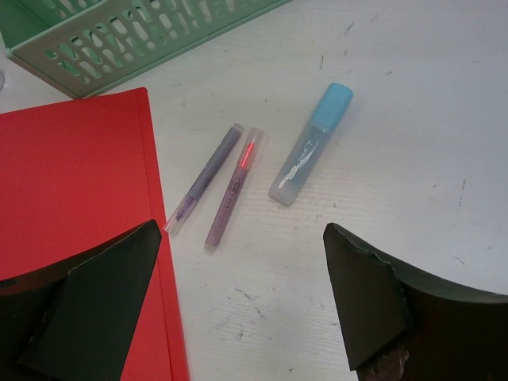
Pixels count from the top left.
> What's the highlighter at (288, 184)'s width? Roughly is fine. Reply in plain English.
Measured across, the highlighter at (288, 184) comes to 25 millimetres.
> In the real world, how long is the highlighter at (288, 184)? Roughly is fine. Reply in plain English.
End to end, the highlighter at (288, 184) spans about 118 millimetres.
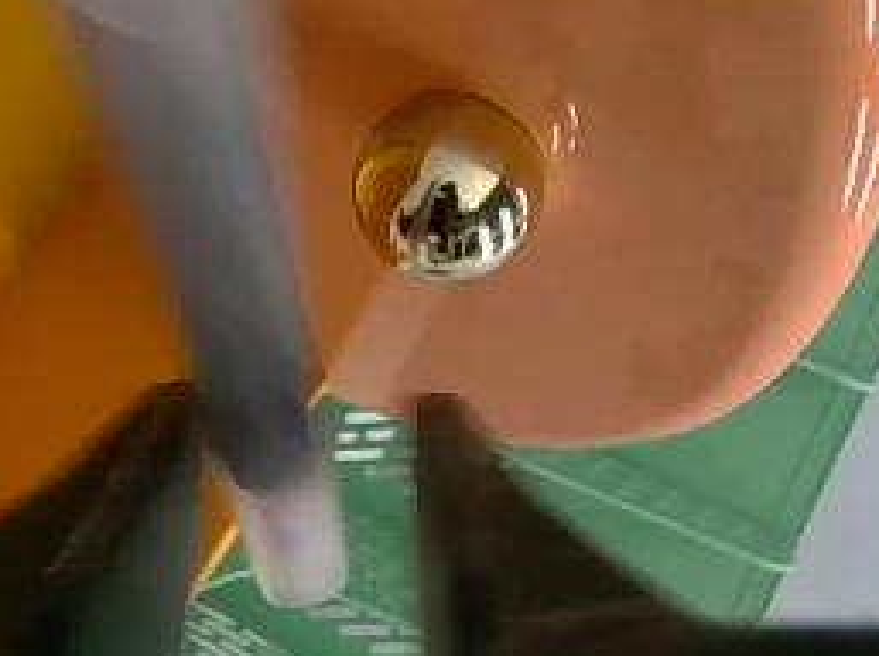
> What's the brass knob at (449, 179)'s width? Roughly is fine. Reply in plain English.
Measured across, the brass knob at (449, 179) comes to 22 millimetres.
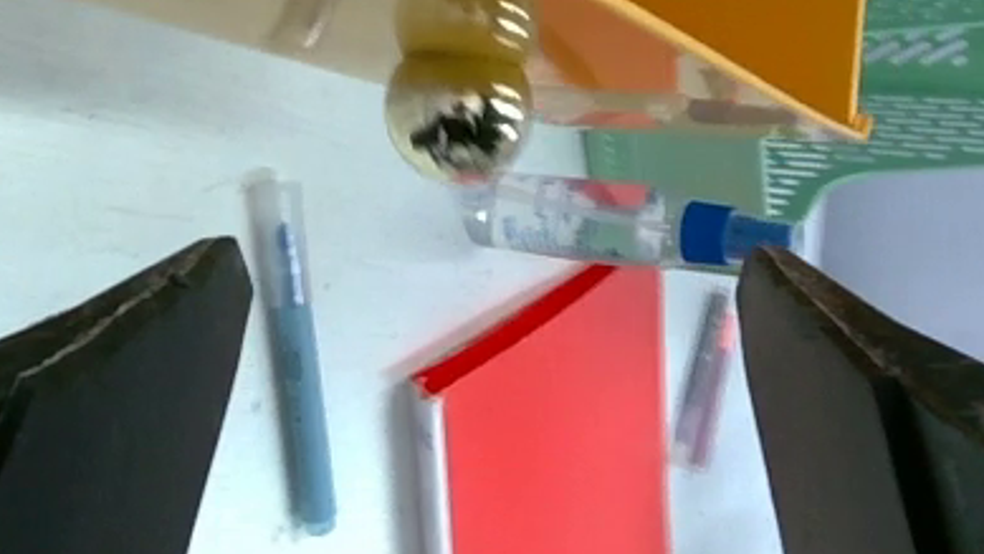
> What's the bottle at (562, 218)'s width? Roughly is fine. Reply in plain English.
Measured across, the bottle at (562, 218) comes to 28 millimetres.
